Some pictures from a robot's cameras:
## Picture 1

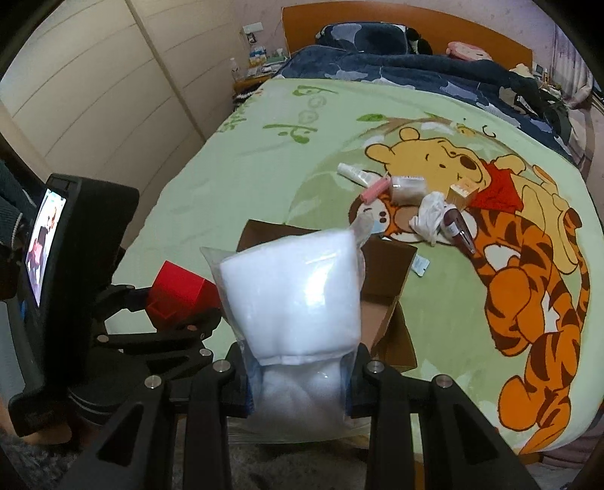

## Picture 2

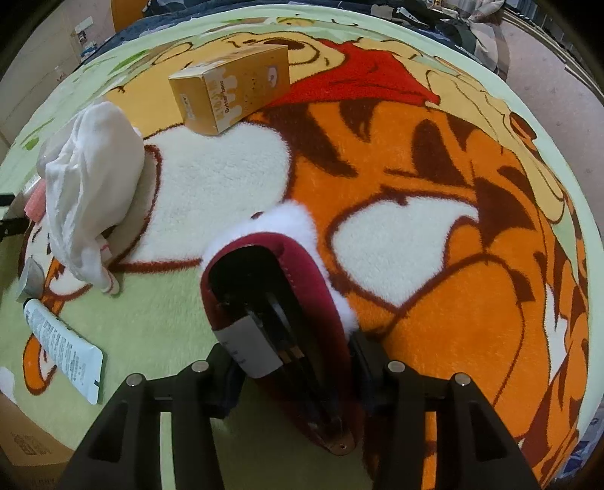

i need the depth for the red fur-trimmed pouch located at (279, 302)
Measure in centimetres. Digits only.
7.2

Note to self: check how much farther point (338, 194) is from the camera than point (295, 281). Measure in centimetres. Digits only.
4.7

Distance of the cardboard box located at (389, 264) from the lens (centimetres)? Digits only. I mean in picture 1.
28.8

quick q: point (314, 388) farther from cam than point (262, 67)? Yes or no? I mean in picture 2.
no

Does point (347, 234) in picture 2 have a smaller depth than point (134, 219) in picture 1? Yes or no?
yes

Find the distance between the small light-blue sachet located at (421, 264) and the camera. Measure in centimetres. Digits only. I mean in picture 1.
38.2

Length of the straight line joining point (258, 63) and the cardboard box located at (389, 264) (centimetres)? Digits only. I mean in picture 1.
197.5

